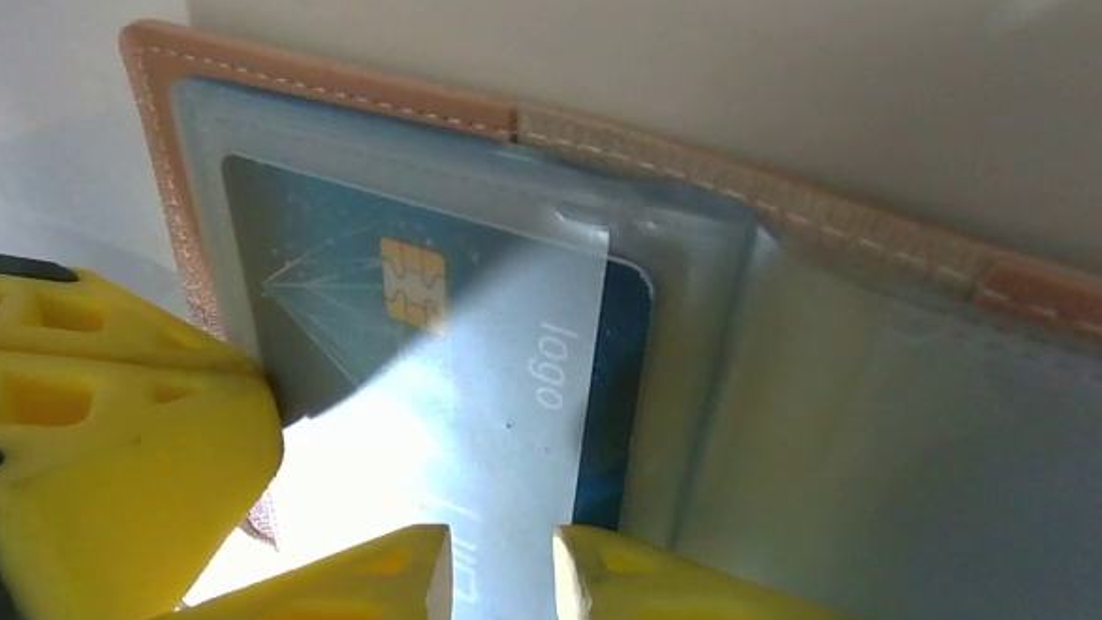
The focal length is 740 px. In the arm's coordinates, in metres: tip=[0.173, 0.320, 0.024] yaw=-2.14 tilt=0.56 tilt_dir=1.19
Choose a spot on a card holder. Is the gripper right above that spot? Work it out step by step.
Card holder: pixel (867, 427)
Spot straight below the gripper: (523, 541)
Offset right in the image ≈ 0.033 m
Offset up in the image ≈ 0.032 m
Image right, in the arm's axes = (cos(yaw), sin(yaw)) = (cos(-2.14), sin(-2.14)) = (-0.539, -0.842)
Image up, in the arm's axes = (-sin(yaw), cos(yaw)) = (0.842, -0.539)
Move = offset right × image right + offset up × image up = 0.033 × (-0.539, -0.842) + 0.032 × (0.842, -0.539) = (0.009, -0.045) m
Goal = tip + move = (0.173, 0.320) + (0.009, -0.045) = (0.182, 0.275) m
Length of the move = √(0.009² + (-0.045)²) = 0.046 m
Lined up (within 0.02 m)? 0.046 ≥ 0.02, so no
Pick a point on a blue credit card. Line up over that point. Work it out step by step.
Blue credit card: pixel (420, 314)
Spot straight below the gripper: (523, 541)
Offset right in the image ≈ -0.014 m
Offset up in the image ≈ 0.031 m
Image right, in the arm's axes = (cos(yaw), sin(yaw)) = (cos(-2.14), sin(-2.14)) = (-0.539, -0.842)
Image up, in the arm's axes = (-sin(yaw), cos(yaw)) = (0.842, -0.539)
Move = offset right × image right + offset up × image up = -0.014 × (-0.539, -0.842) + 0.031 × (0.842, -0.539) = (0.034, -0.005) m
Goal = tip + move = (0.173, 0.320) + (0.034, -0.005) = (0.207, 0.315) m
Length of the move = √(0.034² + (-0.005)²) = 0.034 m
Lined up before the move (within 0.02 m)? 0.034 ≥ 0.02, so no
